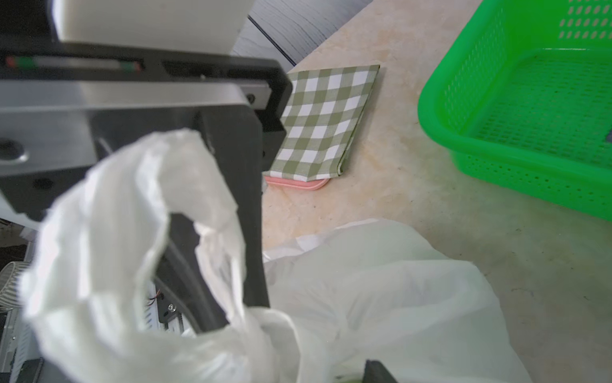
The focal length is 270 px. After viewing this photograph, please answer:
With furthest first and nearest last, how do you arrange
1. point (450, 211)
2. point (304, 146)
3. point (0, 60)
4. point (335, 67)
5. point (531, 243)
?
point (335, 67)
point (304, 146)
point (450, 211)
point (531, 243)
point (0, 60)

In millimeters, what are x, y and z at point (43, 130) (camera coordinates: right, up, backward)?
(-63, 14, -60)

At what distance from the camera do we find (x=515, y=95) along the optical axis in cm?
37.2

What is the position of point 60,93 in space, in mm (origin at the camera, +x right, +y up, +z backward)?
(-58, 22, -60)

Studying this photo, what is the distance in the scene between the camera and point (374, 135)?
434 mm

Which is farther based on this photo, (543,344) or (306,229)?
(306,229)

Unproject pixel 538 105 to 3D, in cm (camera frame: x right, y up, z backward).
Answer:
(27.3, 9.3, -35.4)

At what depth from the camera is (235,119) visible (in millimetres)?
82

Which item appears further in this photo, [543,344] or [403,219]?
[403,219]

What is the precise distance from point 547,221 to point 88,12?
38.1 centimetres

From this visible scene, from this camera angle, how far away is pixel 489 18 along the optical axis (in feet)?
1.106

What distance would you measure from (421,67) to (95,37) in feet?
1.575

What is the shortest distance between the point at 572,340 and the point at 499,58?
0.307 meters

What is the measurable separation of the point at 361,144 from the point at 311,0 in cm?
35.4

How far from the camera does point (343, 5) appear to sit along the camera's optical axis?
63.0 centimetres

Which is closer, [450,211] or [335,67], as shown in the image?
[450,211]

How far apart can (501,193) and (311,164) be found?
24.2cm

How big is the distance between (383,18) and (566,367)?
0.557 meters

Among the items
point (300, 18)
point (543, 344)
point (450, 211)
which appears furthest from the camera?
point (300, 18)

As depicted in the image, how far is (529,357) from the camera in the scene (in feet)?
0.794

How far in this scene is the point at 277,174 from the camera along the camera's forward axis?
0.451 meters

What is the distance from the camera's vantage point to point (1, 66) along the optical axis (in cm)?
5.8

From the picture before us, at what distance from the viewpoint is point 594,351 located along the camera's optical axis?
0.230 m
